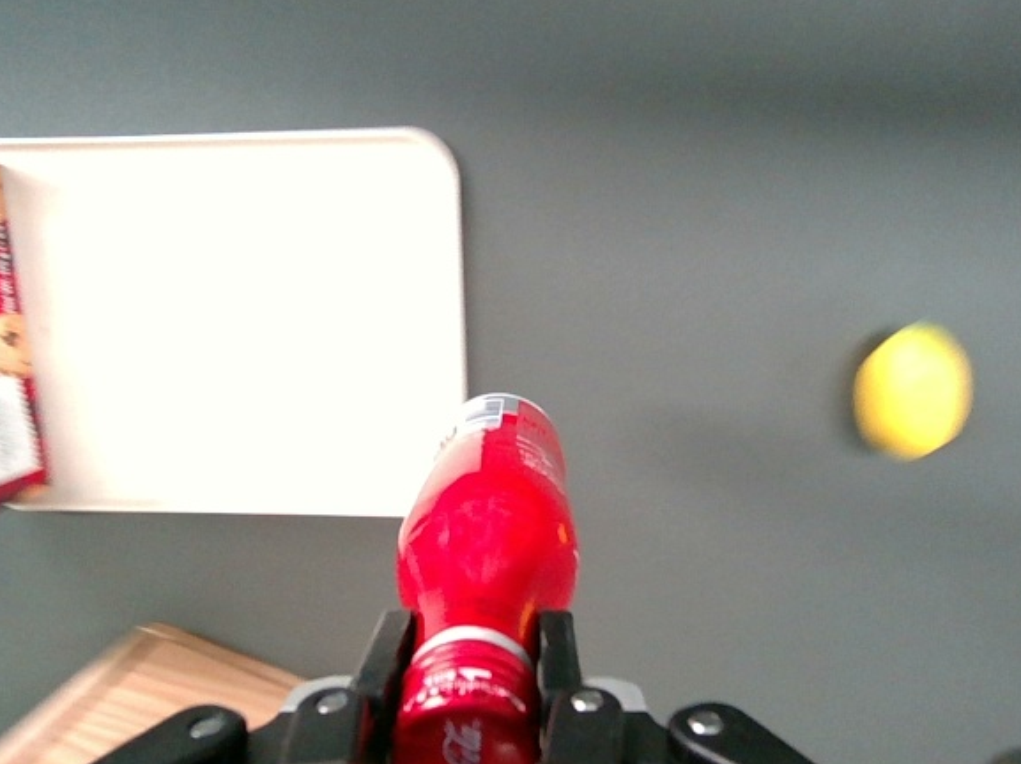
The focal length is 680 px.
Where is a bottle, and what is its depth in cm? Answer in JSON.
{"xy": [489, 542], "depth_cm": 15.7}
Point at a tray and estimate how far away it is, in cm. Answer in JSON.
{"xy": [245, 297], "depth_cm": 47.0}
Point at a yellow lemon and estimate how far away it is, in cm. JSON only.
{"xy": [913, 388], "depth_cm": 42.7}
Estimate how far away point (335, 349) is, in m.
0.475
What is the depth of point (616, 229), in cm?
44.7
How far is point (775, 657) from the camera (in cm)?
51.5
